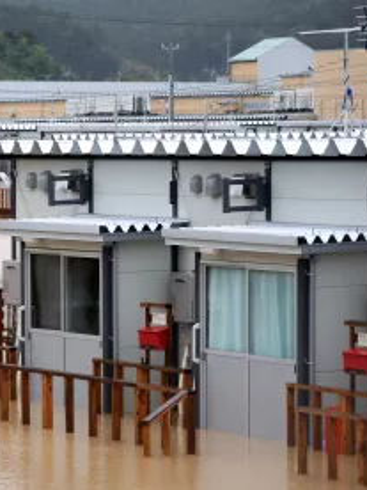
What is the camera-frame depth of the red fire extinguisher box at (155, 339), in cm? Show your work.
Edge pixels: (138, 337), (169, 337)
Real size across the line of sight ≈ 38.7 cm
Size in pixels = 169 - 138 = 31 px
Focal length ≈ 1780 px
Depth = focal length × real size / size in pixels = 1780 × 38.7 / 31 = 2222.1 cm
